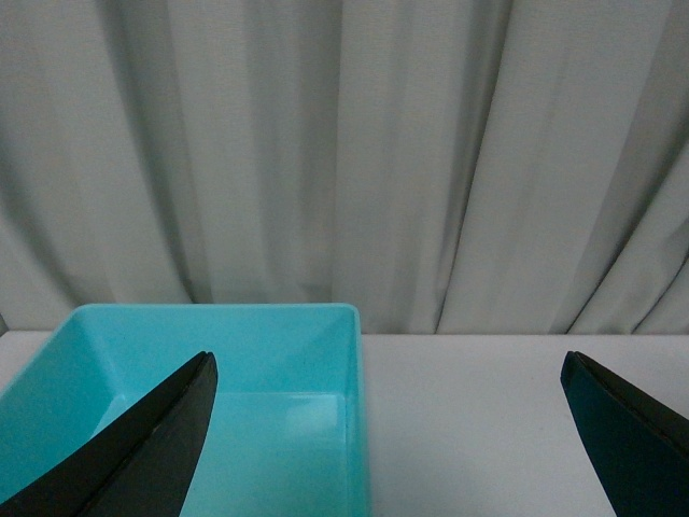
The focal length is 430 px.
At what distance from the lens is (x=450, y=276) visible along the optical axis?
457 millimetres

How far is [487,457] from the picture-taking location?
37.7 cm

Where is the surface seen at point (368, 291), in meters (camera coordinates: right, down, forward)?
(0.026, 0.028, 0.461)

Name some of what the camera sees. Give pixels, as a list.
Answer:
- turquoise box [354,432]

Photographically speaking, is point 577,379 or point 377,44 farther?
point 377,44

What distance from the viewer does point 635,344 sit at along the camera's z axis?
0.51 meters

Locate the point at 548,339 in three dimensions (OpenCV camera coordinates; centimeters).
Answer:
(24.3, 8.9, 50.9)

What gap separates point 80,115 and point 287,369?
0.28 meters

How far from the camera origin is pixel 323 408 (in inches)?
16.07

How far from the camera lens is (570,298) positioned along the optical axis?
0.48 m

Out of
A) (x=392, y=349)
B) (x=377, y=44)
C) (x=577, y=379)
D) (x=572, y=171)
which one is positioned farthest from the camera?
(x=392, y=349)

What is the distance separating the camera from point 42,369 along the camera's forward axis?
323 mm

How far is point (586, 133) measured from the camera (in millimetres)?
357

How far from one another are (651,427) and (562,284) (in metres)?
0.43

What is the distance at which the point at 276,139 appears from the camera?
36.8 cm

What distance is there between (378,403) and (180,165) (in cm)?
29.4

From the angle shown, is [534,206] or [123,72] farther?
[534,206]

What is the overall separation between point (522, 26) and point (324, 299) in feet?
1.02
